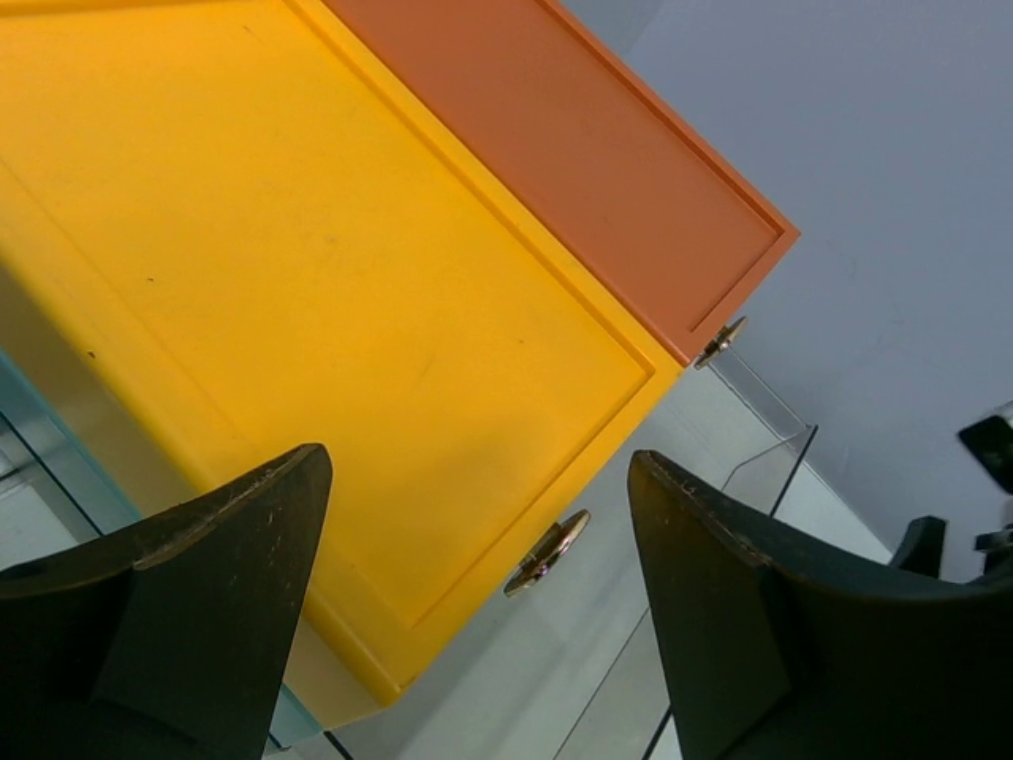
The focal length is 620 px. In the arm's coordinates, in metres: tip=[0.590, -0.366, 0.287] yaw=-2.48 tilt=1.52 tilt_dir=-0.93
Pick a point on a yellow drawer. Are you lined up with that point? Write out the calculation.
Yellow drawer: at (276, 262)
Spot straight below the gripper: (431, 506)
Offset right in the picture ≈ -0.057 m
Offset up in the picture ≈ 0.068 m
Picture right, in the arm's axes = (cos(yaw), sin(yaw)) = (cos(-2.48), sin(-2.48)) = (-0.789, -0.614)
Picture up, in the arm's axes = (-sin(yaw), cos(yaw)) = (0.614, -0.789)
Move = offset right × picture right + offset up × picture up = -0.057 × (-0.789, -0.614) + 0.068 × (0.614, -0.789) = (0.087, -0.019) m
Target = tip + move = (0.590, -0.366) + (0.087, -0.019) = (0.677, -0.385) m
Distance to move = √(0.087² + (-0.019)²) = 0.089 m
Lined up (within 0.02 m)? 0.089 ≥ 0.02, so no
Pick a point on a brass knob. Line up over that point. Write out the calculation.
Brass knob: at (532, 573)
Spot straight below the gripper: (431, 506)
Offset right in the picture ≈ 0.044 m
Offset up in the picture ≈ -0.005 m
Picture right, in the arm's axes = (cos(yaw), sin(yaw)) = (cos(-2.48), sin(-2.48)) = (-0.789, -0.614)
Picture up, in the arm's axes = (-sin(yaw), cos(yaw)) = (0.614, -0.789)
Move = offset right × picture right + offset up × picture up = 0.044 × (-0.789, -0.614) + (-0.005) × (0.614, -0.789) = (-0.038, -0.023) m
Target = tip + move = (0.590, -0.366) + (-0.038, -0.023) = (0.552, -0.389) m
Distance to move = √((-0.038)² + (-0.023)²) = 0.044 m
Lined up before the move (within 0.02 m)? 0.044 ≥ 0.02, so no
